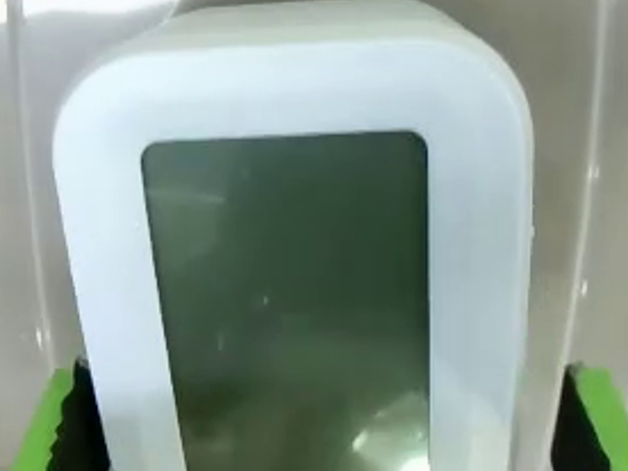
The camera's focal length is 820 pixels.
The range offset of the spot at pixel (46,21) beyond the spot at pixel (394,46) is 2 in.
